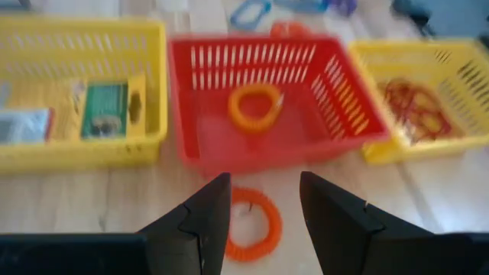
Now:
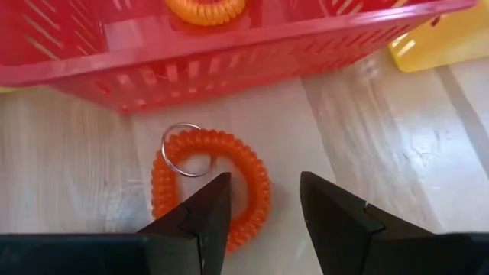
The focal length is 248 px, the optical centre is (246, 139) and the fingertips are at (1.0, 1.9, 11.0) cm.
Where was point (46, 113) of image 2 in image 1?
[165, 174]
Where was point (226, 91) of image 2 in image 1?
[262, 168]
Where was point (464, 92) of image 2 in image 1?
[414, 178]
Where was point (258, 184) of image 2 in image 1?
[275, 222]
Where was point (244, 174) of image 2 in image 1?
[268, 216]
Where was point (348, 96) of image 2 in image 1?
[335, 177]
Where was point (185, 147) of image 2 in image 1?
[236, 197]
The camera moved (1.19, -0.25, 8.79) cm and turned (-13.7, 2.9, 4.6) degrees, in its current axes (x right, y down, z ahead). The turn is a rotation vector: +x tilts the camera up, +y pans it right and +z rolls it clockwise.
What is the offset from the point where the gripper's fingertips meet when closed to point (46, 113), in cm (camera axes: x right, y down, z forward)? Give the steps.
Match in image 1: (165, 174)
Lens distortion: small
Corrected for the turn = (165, 174) rotated by (13.7, -2.9, -4.6) degrees = (152, 122)
Shift in x = 152 - 46 = 106 px
Pixels from centre = 152 - 246 = -94 px
Depth = (focal length · move right - pixels from centre · move ahead) / shift = (248 · 1.19 - (-94) · 8.79) / 106 = (295.12 - (-826.26)) / 106 = 1121.38 / 106 = 10.6 cm
Right of the camera ≈ -8.7 cm
Down from the camera ≈ -1.1 cm
From the fingertips = (right, down, depth) - fingertips = (-8.7, -1.1, 10.6) - (1.0, 1.9, 11.0) = (-9.7, -3.0, -0.4) cm
Between the fingers? no
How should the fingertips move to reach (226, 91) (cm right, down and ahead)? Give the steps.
Match in image 1: (262, 168)
Lens distortion: small
Corrected for the turn = (262, 168) rotated by (13.7, -2.9, -4.6) degrees = (249, 108)
Shift in x = 249 - 226 = 23 px
Pixels from centre = 249 - 246 = 3 px
Depth = (focal length · move right - pixels from centre · move ahead) / shift = (248 · 1.19 - 3 · 8.79) / 23 = (295.12 - 26.37) / 23 = 268.75 / 23 = 11.7 cm
Right of the camera = (x - centre x) · depth / focal length = (226 - 246) · 11.7 / 248 = -0.9 cm
Down from the camera = (y - centre y) · depth / focal length = (91 - 139) · 11.7 / 248 = -2.3 cm
From the fingertips = (right, down, depth) - fingertips = (-0.9, -2.3, 11.7) - (1.0, 1.9, 11.0) = (-1.9, -4.2, 0.7) cm
Between the fingers? no
